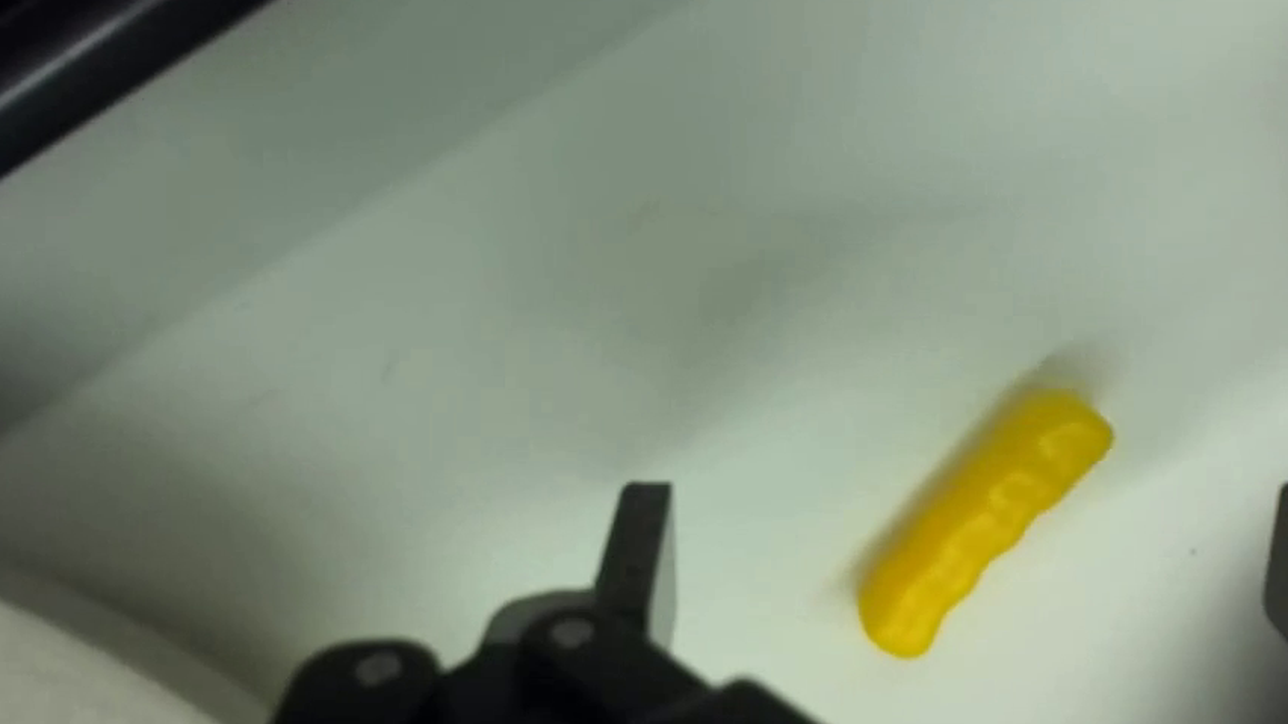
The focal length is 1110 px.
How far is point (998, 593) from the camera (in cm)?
19.6
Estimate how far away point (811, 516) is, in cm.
19.0
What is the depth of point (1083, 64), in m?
0.168
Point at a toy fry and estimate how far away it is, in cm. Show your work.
Location: (983, 525)
Opposite edges: (868, 634), (1081, 400)
Apparent size = √((1081 − 868)² + (634 − 400)²) = 316 px
Physical size ≈ 5.3 cm
Distance from the camera = focal length × physical size / apparent size = 1110 × 5.3 / 316 = 18.6 cm
